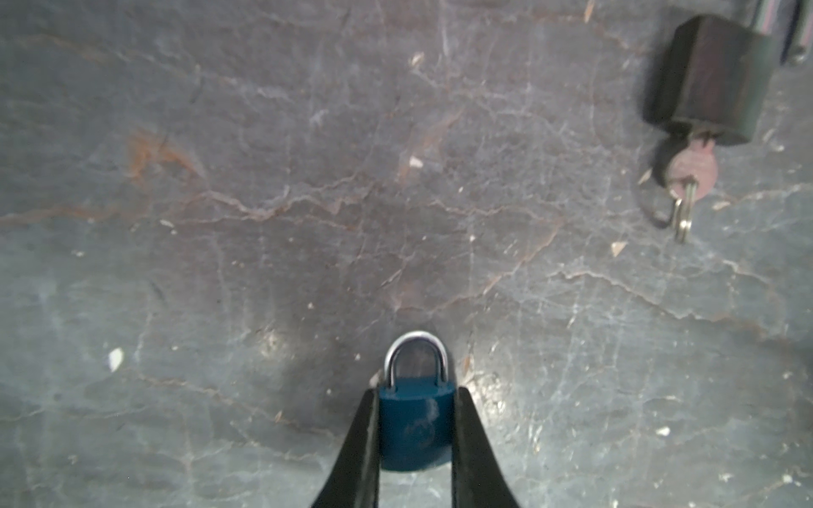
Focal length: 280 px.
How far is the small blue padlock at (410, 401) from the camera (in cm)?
8.4
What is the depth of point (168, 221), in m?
0.083
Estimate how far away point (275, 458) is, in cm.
9.7
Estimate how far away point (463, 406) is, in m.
0.082
